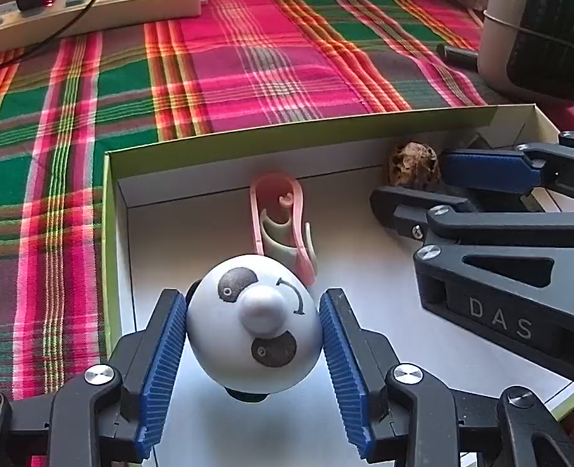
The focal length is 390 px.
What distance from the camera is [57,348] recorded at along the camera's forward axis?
0.127m

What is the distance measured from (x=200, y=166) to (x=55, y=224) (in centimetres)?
7.5

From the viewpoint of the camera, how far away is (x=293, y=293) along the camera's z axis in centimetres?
11.6

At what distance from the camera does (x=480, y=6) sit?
381 mm

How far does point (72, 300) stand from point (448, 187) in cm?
18.1

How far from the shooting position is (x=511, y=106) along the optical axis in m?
0.192

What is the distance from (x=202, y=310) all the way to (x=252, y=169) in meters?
0.078

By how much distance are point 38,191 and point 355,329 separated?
0.165 metres

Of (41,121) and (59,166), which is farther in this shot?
(41,121)

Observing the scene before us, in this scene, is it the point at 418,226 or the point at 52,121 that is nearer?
the point at 418,226

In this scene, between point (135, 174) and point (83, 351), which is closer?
point (83, 351)

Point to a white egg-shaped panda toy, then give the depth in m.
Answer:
(251, 332), 0.107 m

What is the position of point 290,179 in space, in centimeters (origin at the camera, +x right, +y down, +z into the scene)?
(0.2, -2.3, 16.3)

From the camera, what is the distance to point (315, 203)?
179 millimetres

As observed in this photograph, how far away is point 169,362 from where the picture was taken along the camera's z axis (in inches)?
3.77

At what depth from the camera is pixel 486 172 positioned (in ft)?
0.532

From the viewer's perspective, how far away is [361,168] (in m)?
0.193

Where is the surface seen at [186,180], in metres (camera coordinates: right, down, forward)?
(-0.044, -0.023, 0.164)
